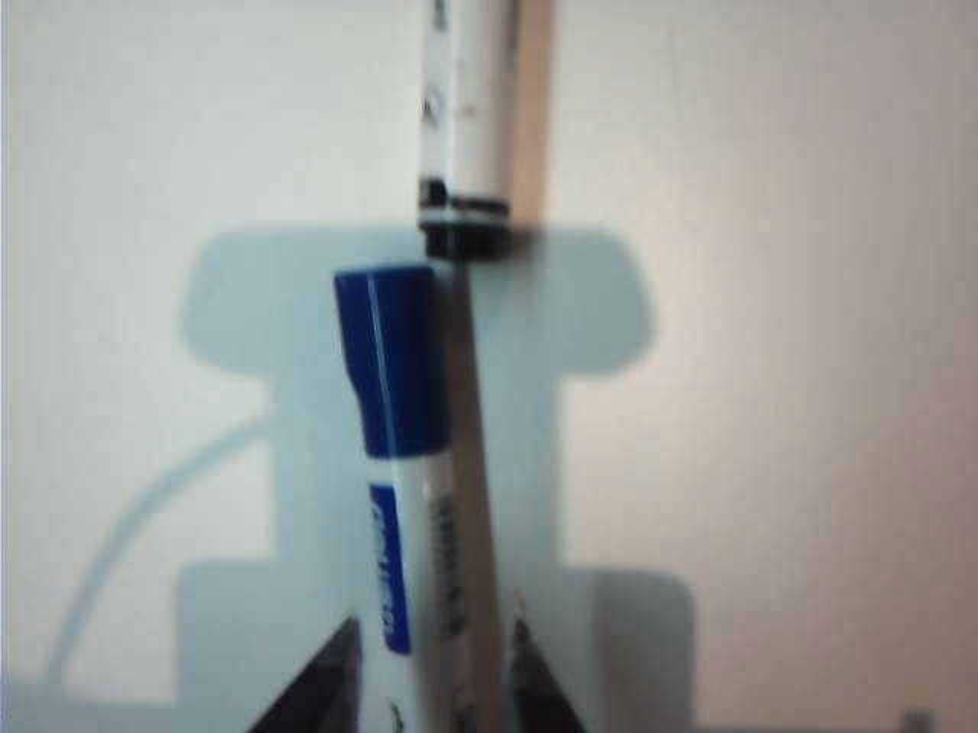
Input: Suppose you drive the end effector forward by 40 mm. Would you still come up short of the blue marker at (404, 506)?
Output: no
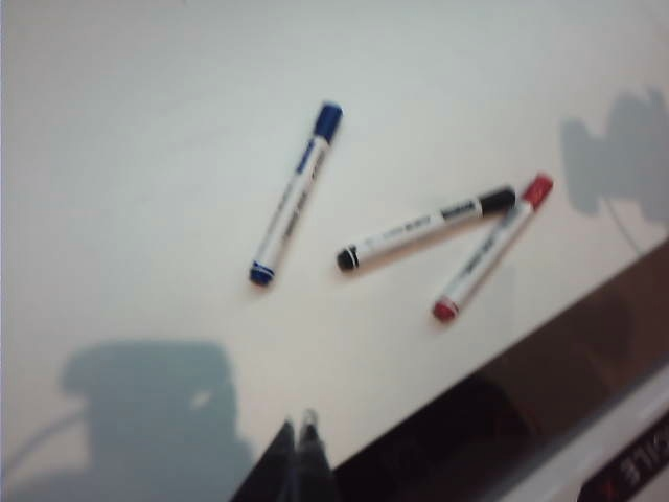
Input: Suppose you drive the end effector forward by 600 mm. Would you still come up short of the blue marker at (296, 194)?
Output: no
